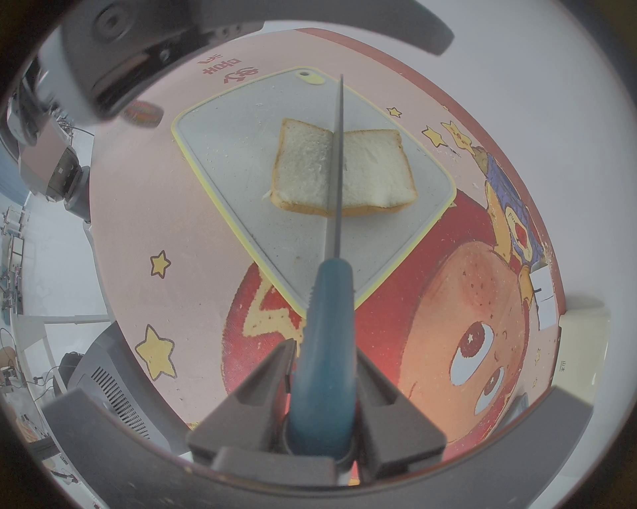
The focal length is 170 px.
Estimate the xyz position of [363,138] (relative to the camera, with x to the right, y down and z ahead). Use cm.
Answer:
(3.8, -9.6, 12.4)

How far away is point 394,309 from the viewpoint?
116 millimetres

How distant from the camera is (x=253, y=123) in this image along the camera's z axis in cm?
13.3

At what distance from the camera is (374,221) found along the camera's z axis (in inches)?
4.91

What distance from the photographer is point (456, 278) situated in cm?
12.8

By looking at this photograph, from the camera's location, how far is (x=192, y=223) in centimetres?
11.1

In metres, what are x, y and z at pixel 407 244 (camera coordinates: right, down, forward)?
(0.069, -0.008, 0.124)

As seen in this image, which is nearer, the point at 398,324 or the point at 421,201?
the point at 398,324

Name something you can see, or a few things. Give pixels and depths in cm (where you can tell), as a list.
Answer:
- bread [375,170]: 12.0 cm
- board [231,153]: 12.4 cm
- knife [329,299]

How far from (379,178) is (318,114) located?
99mm

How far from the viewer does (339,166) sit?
11.6 centimetres

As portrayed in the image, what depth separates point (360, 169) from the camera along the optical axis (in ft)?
0.388

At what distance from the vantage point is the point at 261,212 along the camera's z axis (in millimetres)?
116

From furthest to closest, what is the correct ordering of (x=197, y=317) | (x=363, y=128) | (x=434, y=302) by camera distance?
(x=363, y=128), (x=434, y=302), (x=197, y=317)

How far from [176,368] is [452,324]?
22.3 cm

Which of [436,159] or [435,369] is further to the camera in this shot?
[436,159]

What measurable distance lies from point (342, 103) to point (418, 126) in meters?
0.101
